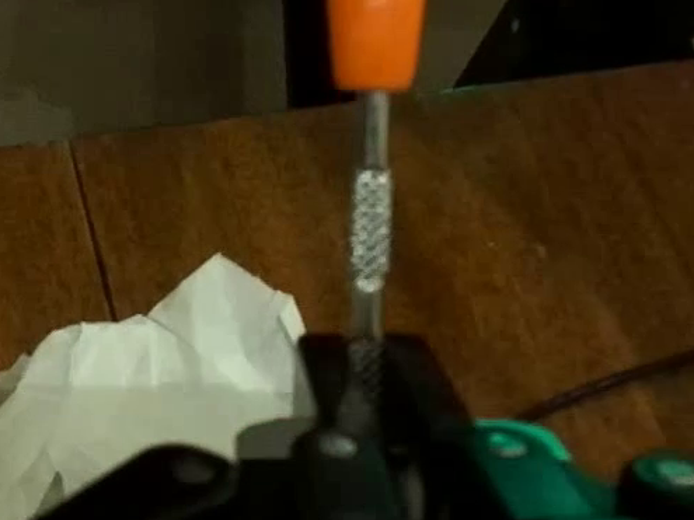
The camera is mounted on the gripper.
For this image, is the spot at pixel (595, 510) less than 5 cm away from the camera?
No.
Is the spot at pixel (170, 136) more than 20 cm from where the picture was taken?
Yes.
Which one is closer to the lens, the spot at pixel (551, 91) or the spot at pixel (111, 332), in this image? Answer in a sentence.
Of the two, the spot at pixel (551, 91) and the spot at pixel (111, 332), the one nearest the camera is the spot at pixel (111, 332).
Let me know the depth of the spot at pixel (490, 96). Measure in centimetres. Answer in a sentence.
The distance between the lens and the spot at pixel (490, 96) is 39.4 cm.
Which would the camera see as farther away: the spot at pixel (410, 356) or the spot at pixel (184, 243)? Answer in a sentence.
Looking at the spot at pixel (410, 356) and the spot at pixel (184, 243), the one further back is the spot at pixel (184, 243).
Length of the straight line joining the spot at pixel (170, 136) and the spot at pixel (551, 91)? Measure in centimetres. Answer in a sentence.
The direct distance between the spot at pixel (170, 136) and the spot at pixel (551, 91) works out to 14.7 cm.
